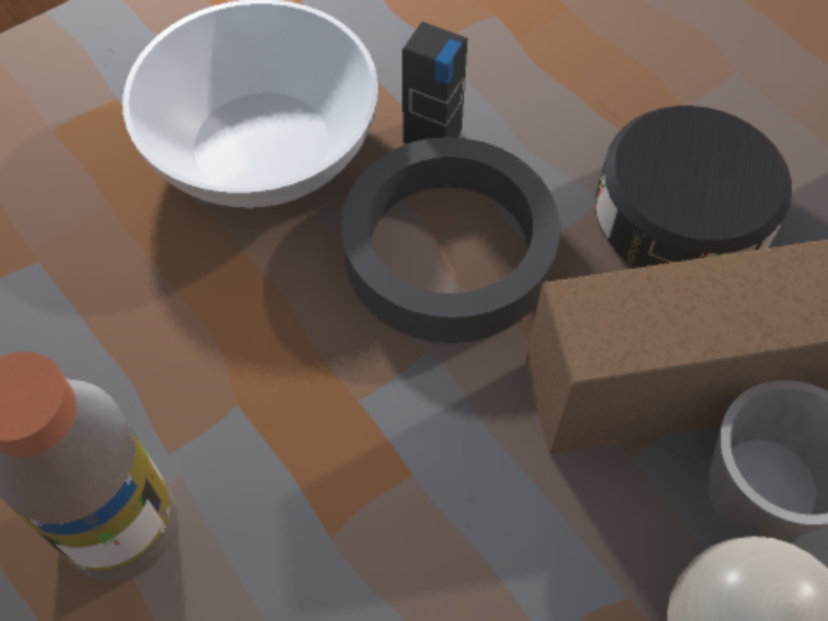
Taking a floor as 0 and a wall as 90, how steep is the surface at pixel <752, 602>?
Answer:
22 deg
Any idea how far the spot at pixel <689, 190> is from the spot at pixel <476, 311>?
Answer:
11.3 cm
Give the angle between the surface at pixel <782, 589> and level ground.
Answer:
11 deg
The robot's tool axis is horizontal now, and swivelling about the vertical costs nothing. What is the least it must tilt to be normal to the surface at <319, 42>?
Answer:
24 deg
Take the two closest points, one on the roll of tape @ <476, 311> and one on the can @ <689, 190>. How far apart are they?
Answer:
2.3 cm
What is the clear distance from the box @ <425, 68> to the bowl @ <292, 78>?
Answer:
1.2 cm
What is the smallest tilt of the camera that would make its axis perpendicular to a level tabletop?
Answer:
30 deg
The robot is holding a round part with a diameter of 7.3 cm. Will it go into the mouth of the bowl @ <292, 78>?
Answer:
Yes
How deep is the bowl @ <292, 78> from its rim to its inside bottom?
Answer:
3.9 cm
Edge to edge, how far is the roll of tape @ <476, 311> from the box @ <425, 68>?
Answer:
0.5 cm
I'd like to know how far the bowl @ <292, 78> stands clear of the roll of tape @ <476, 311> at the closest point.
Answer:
0.8 cm
